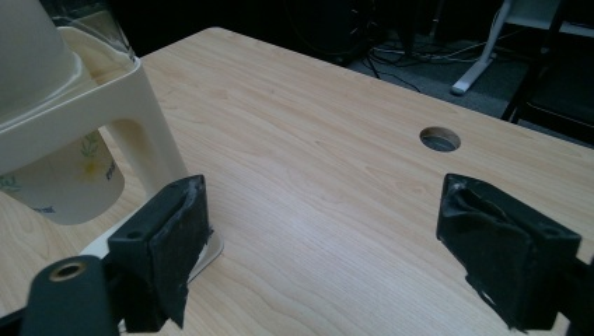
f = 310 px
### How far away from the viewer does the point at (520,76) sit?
The point at (520,76) lies at roughly 1597 mm from the camera.

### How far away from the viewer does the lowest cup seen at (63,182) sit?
The lowest cup seen at (63,182) lies at roughly 172 mm from the camera.

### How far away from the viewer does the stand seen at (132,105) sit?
The stand seen at (132,105) lies at roughly 163 mm from the camera.

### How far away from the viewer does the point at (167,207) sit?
The point at (167,207) lies at roughly 75 mm from the camera.

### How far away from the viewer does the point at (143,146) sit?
The point at (143,146) lies at roughly 193 mm from the camera.

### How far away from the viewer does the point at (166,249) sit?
The point at (166,249) lies at roughly 68 mm from the camera.

